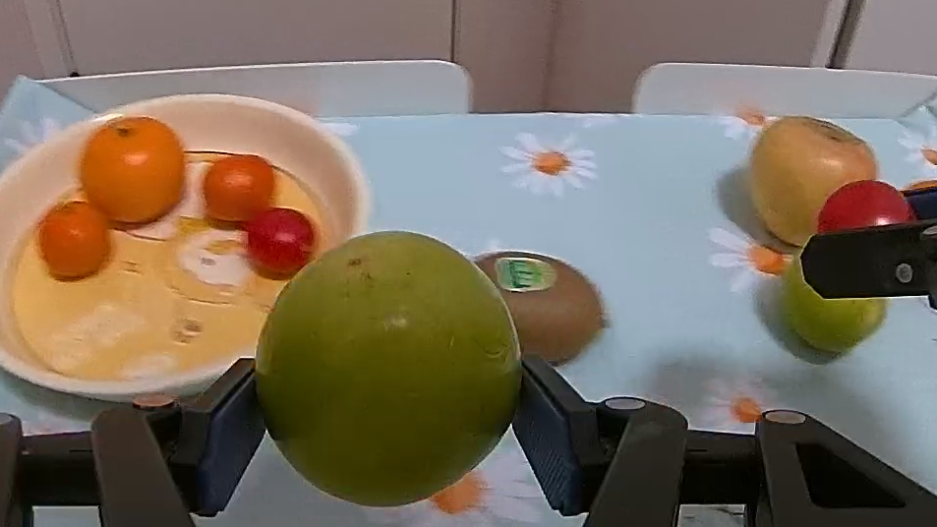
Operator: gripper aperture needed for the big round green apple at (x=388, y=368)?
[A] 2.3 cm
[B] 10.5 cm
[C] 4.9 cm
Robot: C
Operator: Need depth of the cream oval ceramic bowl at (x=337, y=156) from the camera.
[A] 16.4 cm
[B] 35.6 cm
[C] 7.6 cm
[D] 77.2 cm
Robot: B
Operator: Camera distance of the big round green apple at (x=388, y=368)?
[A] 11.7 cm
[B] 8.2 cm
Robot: A
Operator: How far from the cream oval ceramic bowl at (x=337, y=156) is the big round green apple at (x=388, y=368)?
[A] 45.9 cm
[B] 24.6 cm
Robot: B
